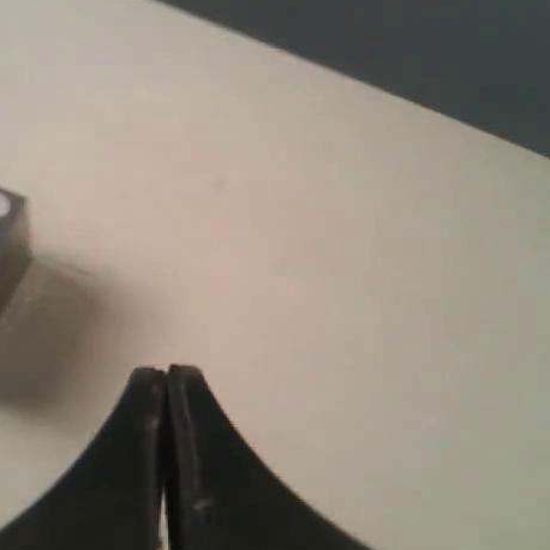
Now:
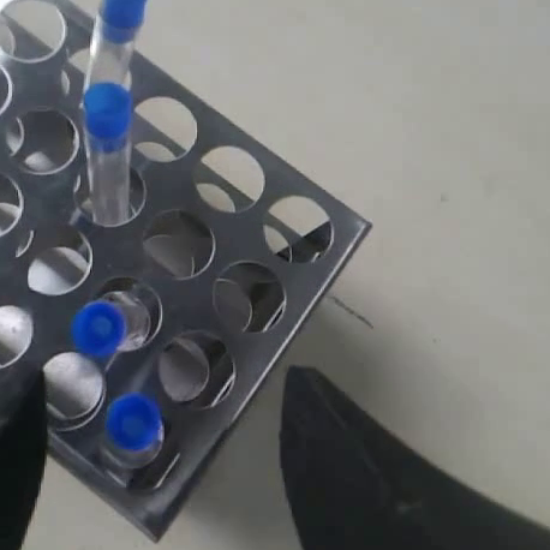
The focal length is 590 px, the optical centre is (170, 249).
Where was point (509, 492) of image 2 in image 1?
[192, 349]
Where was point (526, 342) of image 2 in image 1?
[188, 265]
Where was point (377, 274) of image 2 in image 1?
[92, 246]
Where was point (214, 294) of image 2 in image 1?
out of view
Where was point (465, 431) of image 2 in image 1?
[159, 321]
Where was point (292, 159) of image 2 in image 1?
[28, 192]
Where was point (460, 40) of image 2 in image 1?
[121, 108]
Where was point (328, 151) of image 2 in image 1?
[50, 184]
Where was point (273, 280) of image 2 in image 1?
out of view
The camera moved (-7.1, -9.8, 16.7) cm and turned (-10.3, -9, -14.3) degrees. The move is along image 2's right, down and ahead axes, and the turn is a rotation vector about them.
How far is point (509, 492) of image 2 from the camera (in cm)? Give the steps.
Match in image 1: (192, 349)
Lens distortion: small
Corrected for the turn = (192, 349) rotated by (10.3, 9, 14.3) degrees = (272, 257)
Disparity in x = 272 - 509 = -237 px
Pixels from centre = 272 - 170 = 102 px
Depth = (focal length × move right - pixels from centre × move ahead) / disparity = (590 × (-7.1) - 102 × 16.7) / (-237) = (-4189 - 1703.4) / (-237) = -5892.4 / (-237) = 24.9 cm
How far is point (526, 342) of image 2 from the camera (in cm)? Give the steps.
Match in image 1: (188, 265)
Lens distortion: small
Corrected for the turn = (188, 265) rotated by (10.3, 9, 14.3) degrees = (291, 174)
Disparity in x = 291 - 526 = -235 px
Pixels from centre = 291 - 170 = 121 px
Depth = (focal length × move right - pixels from centre × move ahead) / disparity = (590 × (-7.1) - 121 × 16.7) / (-235) = (-4189 - 2020.7) / (-235) = -6209.7 / (-235) = 26.4 cm
